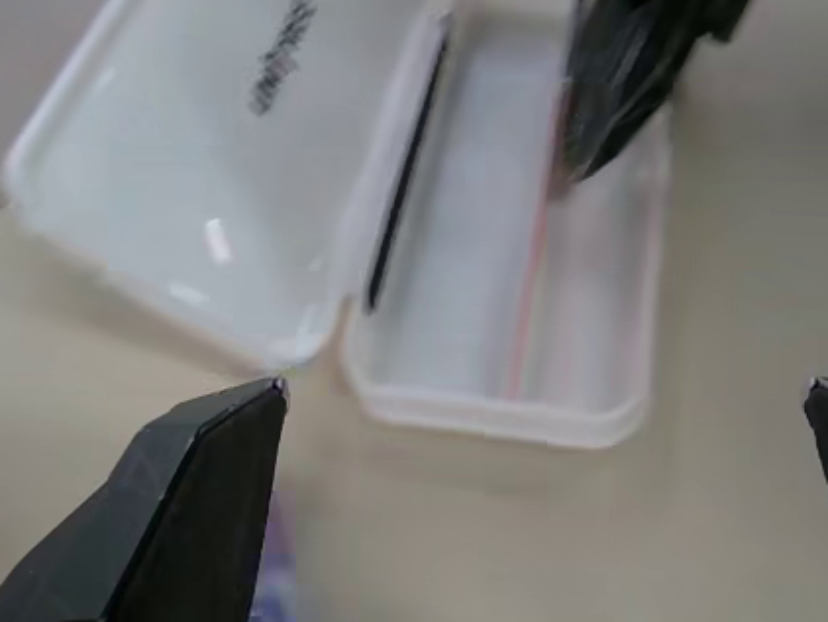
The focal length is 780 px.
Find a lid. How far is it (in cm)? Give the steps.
Position in the image: (203, 157)
Edge pixels: (99, 18), (392, 173)
Span in pixels = sqrt((392 - 99)**2 + (173 - 18)**2) = 331 px
Actual span ~ 9.3 cm
Distance from the camera = focal length * actual span / span in pixels = 780 * 9.3 / 331 = 21.9 cm
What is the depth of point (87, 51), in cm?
18.7
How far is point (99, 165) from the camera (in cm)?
18.2
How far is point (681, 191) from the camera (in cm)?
25.7
